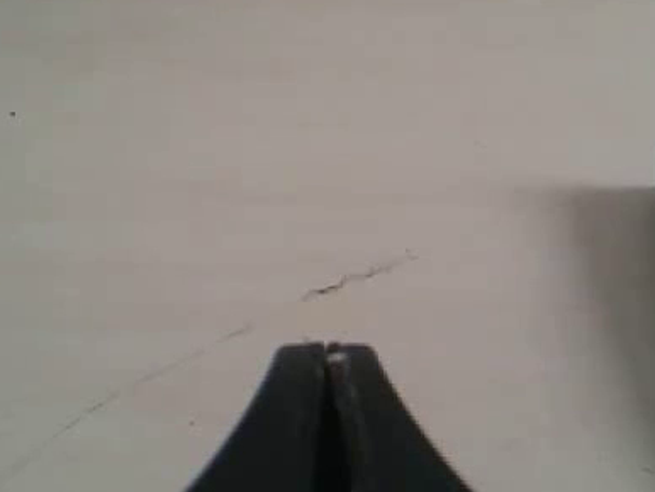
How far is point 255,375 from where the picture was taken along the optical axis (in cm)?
35.0

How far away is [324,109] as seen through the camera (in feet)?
1.70

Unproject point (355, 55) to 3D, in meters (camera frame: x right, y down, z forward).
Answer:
(0.020, -0.134, 0.576)

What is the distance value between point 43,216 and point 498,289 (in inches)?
9.13

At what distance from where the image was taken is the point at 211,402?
33.9 centimetres

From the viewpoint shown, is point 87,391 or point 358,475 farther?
point 87,391

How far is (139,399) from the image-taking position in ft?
1.12

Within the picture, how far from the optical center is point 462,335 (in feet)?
1.21

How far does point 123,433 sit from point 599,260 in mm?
234

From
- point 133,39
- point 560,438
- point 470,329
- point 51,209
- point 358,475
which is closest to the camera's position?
point 358,475

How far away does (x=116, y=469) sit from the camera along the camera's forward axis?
316mm

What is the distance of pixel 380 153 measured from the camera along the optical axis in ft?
1.58

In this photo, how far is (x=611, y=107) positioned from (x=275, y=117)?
0.21 meters

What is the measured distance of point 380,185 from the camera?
45.5 centimetres

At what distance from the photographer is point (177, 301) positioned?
384 mm

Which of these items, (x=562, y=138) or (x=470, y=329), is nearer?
(x=470, y=329)

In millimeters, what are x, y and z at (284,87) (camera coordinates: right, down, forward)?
(-28, -104, 539)

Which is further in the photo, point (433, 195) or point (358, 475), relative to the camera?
point (433, 195)

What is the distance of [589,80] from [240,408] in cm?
34.4

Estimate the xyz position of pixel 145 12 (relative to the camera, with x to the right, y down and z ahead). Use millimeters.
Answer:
(-139, -178, 627)

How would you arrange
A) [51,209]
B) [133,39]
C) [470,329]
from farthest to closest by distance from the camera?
[133,39] > [51,209] > [470,329]

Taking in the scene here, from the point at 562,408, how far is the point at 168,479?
0.15 m

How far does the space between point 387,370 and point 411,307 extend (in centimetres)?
3.9
